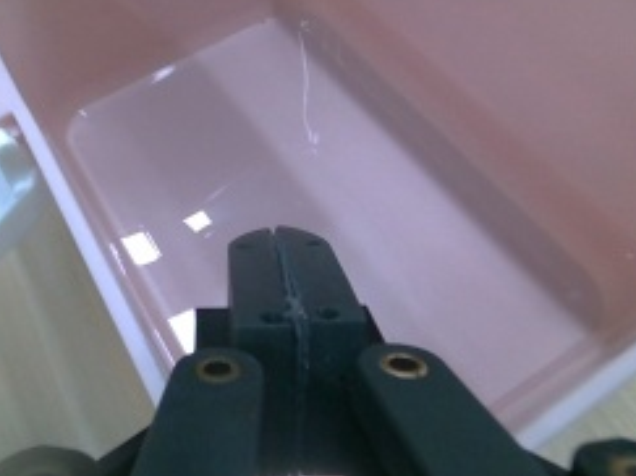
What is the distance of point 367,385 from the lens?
2.74 inches

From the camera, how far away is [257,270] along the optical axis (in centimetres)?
9.6

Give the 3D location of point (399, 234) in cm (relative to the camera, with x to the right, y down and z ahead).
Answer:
(3.1, -0.2, 23.5)

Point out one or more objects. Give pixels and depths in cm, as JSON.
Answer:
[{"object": "box", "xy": [404, 192], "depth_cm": 24.5}]

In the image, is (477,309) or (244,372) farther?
(477,309)

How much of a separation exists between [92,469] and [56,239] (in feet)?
0.65

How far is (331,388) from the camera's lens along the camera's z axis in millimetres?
82

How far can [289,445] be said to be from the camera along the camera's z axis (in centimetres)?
8.2

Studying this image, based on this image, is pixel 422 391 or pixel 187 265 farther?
pixel 187 265

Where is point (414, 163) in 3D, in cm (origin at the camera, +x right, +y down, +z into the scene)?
(4.0, -3.2, 25.2)

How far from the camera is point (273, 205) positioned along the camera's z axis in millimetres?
239

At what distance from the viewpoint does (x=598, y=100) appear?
0.22 m

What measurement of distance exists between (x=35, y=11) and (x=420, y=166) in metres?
0.17

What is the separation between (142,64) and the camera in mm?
262

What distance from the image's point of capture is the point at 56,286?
21.9 centimetres

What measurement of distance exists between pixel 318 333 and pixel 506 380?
0.15 meters

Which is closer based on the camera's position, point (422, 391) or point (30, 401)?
point (422, 391)

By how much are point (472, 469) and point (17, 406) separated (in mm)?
191
